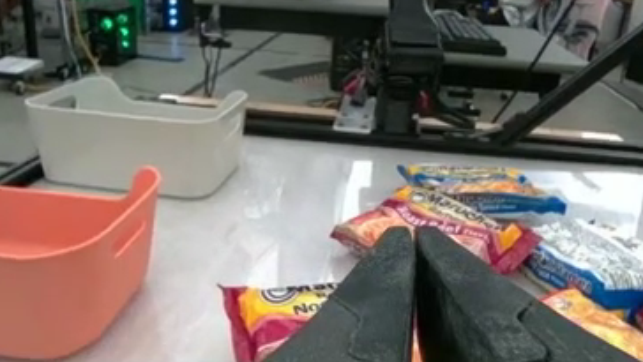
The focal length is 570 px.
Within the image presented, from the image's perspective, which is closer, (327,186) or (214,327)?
(214,327)

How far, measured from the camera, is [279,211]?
1.839ft

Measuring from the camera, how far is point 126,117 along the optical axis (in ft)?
1.797

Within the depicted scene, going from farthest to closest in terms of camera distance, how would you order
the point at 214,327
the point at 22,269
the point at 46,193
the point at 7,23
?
the point at 7,23, the point at 46,193, the point at 214,327, the point at 22,269

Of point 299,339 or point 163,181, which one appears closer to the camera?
point 299,339

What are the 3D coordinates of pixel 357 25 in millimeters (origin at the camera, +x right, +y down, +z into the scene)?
(71, -301, 1097)

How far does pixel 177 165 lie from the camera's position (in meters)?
0.561

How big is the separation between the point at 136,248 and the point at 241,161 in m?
0.300

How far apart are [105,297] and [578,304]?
298 millimetres

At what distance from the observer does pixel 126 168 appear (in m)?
0.573

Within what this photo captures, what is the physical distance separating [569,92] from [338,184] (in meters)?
0.328

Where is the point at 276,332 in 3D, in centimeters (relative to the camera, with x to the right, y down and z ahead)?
(-2.4, 8.3, 31.8)

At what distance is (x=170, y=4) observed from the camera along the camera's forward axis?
5590 mm

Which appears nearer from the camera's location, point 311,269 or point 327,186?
point 311,269

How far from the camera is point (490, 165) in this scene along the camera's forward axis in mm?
709

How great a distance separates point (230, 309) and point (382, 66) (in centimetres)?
45.6

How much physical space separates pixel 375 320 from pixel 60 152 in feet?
1.888

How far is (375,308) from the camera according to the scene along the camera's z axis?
2.82 inches

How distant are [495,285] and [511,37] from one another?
1.356 metres

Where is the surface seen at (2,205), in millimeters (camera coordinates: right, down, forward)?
(-242, 18, 452)

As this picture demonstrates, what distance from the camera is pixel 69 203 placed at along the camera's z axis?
17.48 inches

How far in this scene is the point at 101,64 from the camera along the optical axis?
4865 millimetres

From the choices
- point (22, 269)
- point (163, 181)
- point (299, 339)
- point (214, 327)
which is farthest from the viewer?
point (163, 181)
